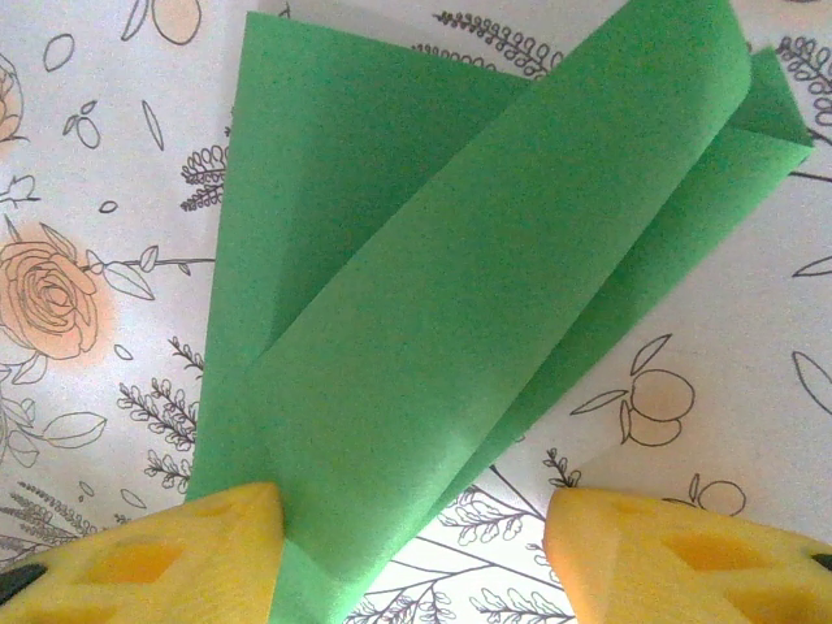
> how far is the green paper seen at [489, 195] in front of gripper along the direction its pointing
0.7 centimetres
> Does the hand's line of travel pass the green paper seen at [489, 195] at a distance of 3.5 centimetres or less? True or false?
false
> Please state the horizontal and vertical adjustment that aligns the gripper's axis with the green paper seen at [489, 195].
right 0.9 centimetres; up 5.5 centimetres
